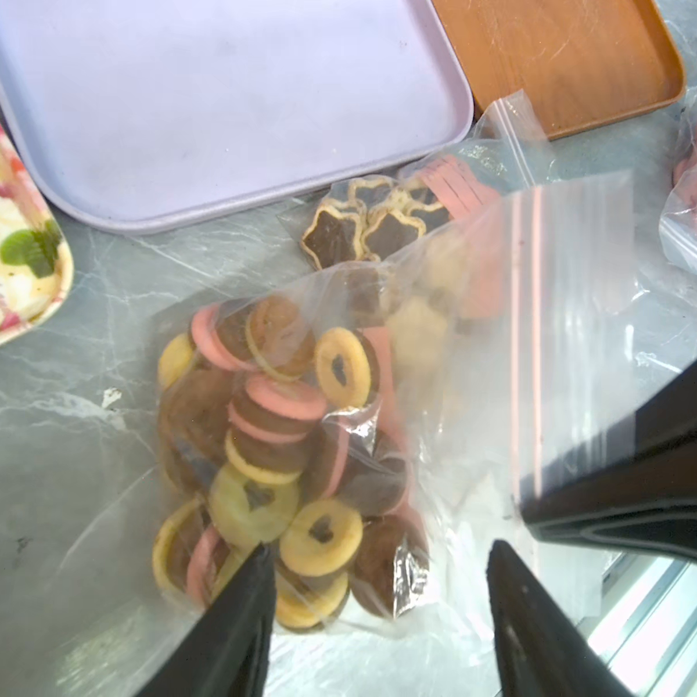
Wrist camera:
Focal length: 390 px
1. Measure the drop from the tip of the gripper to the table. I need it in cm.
8.4 cm
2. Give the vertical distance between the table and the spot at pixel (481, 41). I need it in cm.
0.0 cm
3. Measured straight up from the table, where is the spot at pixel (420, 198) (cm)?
2.7 cm
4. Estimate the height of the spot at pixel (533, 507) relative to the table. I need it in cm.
9.6 cm
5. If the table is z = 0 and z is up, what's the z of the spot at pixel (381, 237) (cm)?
2.2 cm
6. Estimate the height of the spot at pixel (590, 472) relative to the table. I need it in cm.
10.8 cm
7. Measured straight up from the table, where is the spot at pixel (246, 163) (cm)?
0.0 cm
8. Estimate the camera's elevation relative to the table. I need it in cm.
18.2 cm
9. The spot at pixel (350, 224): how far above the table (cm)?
1.9 cm
